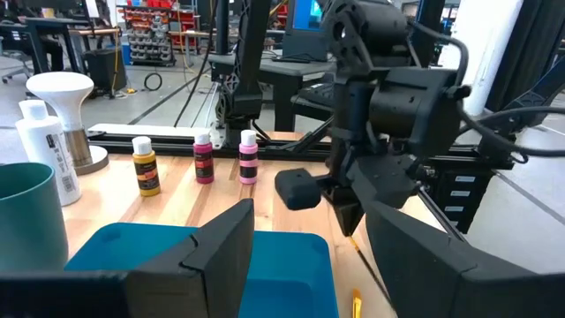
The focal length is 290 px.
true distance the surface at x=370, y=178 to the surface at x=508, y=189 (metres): 2.593
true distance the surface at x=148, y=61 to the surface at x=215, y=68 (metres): 4.757
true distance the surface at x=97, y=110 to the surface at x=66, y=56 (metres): 0.948
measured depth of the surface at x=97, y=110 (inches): 130.8
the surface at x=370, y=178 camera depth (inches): 11.2
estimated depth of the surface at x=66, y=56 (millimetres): 3567
